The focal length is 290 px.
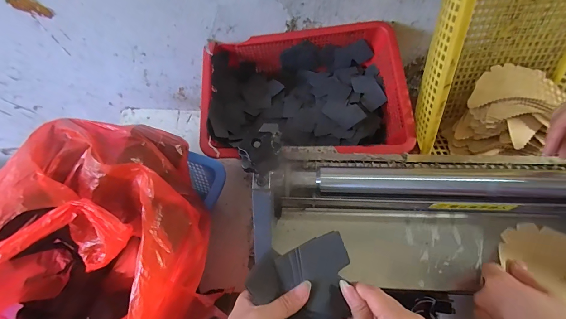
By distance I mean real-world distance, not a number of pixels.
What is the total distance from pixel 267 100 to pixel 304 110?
0.290 ft

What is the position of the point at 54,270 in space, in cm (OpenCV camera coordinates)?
(-33.8, 16.5, 42.9)

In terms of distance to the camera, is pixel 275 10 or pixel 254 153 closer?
pixel 254 153

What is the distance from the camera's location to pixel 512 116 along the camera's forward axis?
1.831 feet

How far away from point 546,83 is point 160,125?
0.845 meters

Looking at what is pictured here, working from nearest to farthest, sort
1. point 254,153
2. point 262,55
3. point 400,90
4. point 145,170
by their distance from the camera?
point 254,153 < point 145,170 < point 400,90 < point 262,55

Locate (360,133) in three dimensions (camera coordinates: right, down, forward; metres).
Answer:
(0.155, -0.052, 0.580)

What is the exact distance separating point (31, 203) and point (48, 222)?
1.68 inches

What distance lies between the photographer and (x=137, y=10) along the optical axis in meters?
0.559

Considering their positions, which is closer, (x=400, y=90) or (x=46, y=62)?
(x=400, y=90)

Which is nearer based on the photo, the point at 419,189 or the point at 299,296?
the point at 299,296

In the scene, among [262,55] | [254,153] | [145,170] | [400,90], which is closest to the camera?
[254,153]

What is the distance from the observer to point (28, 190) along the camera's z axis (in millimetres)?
360

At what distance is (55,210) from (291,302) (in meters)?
0.294

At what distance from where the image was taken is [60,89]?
768 mm

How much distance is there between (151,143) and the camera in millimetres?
446

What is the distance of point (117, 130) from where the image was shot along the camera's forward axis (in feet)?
1.478

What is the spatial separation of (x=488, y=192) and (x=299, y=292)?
0.260 m

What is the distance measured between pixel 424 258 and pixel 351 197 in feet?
0.386

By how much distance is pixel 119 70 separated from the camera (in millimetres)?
712

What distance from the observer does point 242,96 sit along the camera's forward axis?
0.641m

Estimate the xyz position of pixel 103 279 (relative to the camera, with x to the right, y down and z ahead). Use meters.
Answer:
(-0.269, 0.180, 0.435)

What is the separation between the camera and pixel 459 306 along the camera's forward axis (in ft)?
1.331
